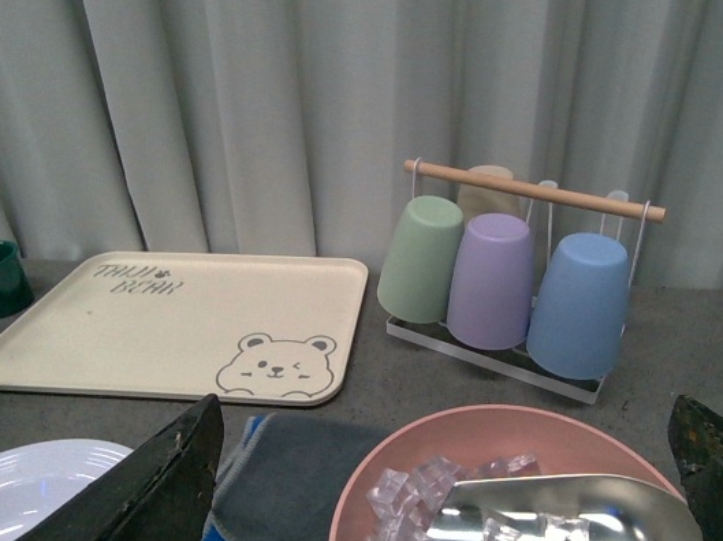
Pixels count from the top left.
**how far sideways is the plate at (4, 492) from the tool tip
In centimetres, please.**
Left by 29.2 cm

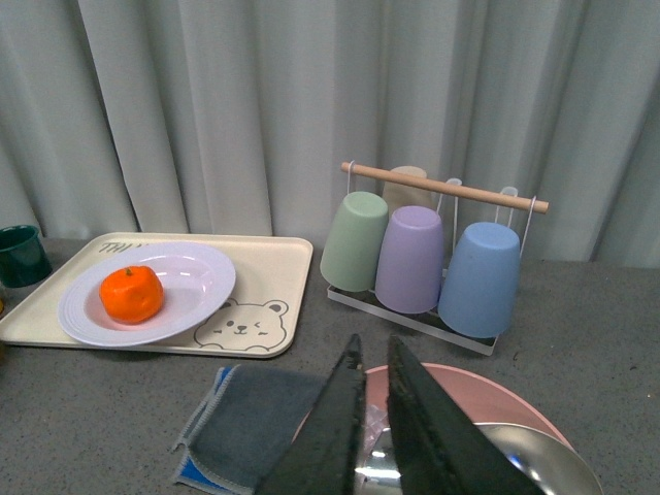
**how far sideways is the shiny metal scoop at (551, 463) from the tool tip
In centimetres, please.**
Right by 13.3 cm

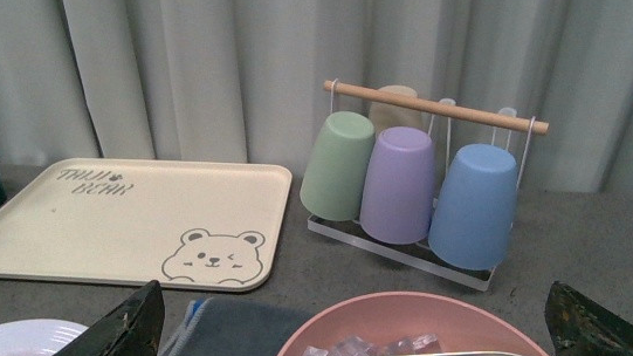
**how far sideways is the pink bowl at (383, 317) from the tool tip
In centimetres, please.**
Right by 5.1 cm

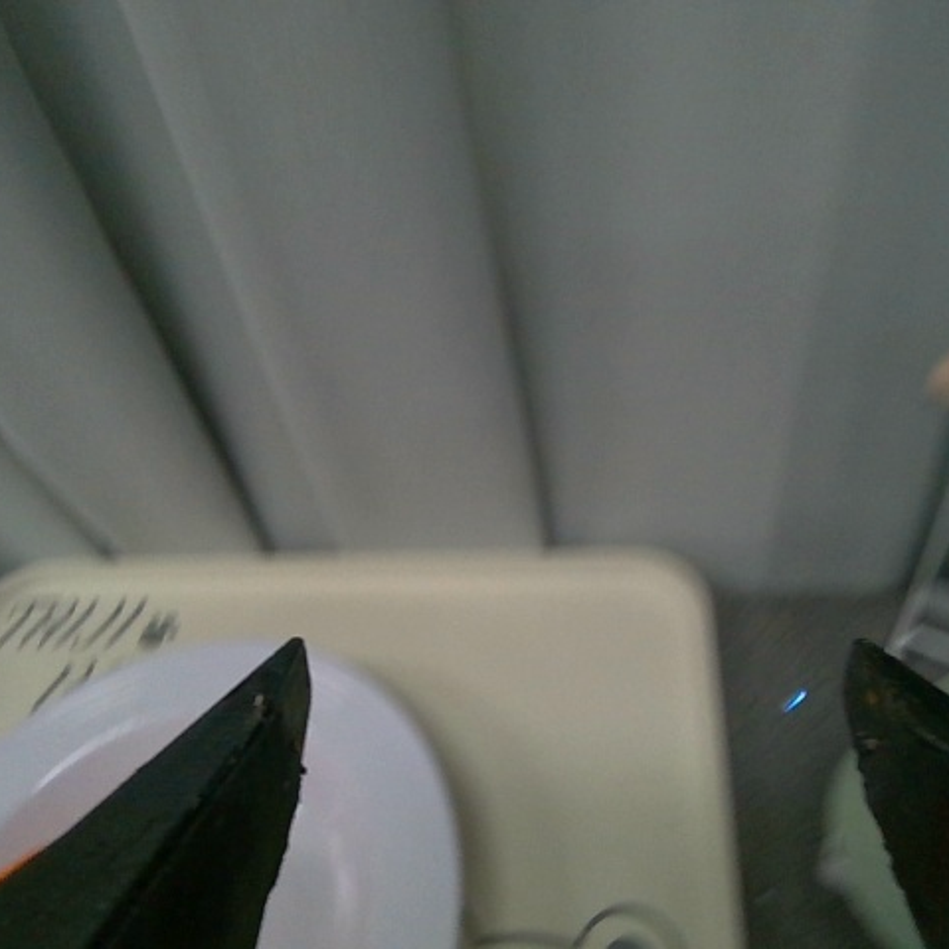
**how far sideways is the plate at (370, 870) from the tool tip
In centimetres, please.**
Left by 5.5 cm

